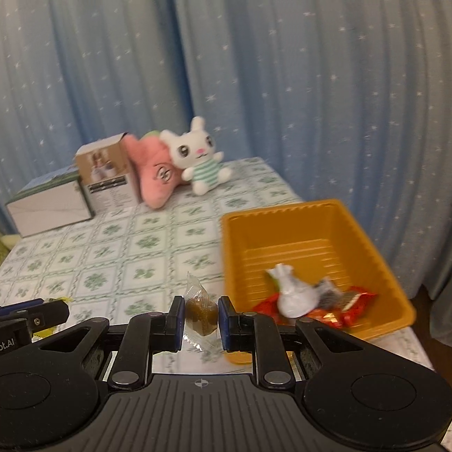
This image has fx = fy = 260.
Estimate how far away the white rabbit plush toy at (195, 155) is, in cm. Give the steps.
True size ~ 11.4 cm
Edge pixels: (175, 166), (214, 145)
Size in the image = sqrt((214 - 175)**2 + (166 - 145)**2) = 44 px
Depth = focal length * true size / size in the image = 260 * 11.4 / 44 = 67.4 cm
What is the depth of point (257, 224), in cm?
44.4
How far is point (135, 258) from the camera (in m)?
0.509
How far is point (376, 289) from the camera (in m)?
0.283
